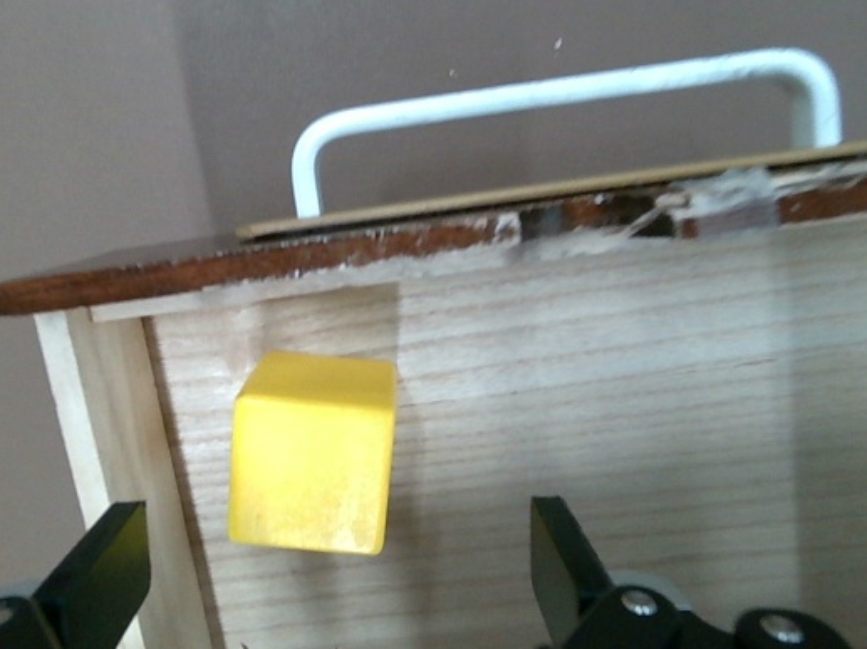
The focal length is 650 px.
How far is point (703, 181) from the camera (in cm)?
16.2
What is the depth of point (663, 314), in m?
0.23
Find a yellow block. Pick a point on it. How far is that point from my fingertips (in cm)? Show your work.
Where the fingertips would meet: at (340, 510), depth ≈ 16.4 cm
Yellow block: at (314, 415), depth ≈ 18.7 cm
Forward = object depth - fingertip depth = 18.7 - 16.4 = 2.3 cm
Right of the fingertips ≈ -0.9 cm
Down from the fingertips ≈ -1.9 cm
Straight-line distance = √(forward² + right² + down²) = √(2.3² + (-0.9)² + (-1.9)²) = 3.1 cm
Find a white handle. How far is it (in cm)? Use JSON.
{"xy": [809, 79], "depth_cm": 18.9}
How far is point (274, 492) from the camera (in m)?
0.19
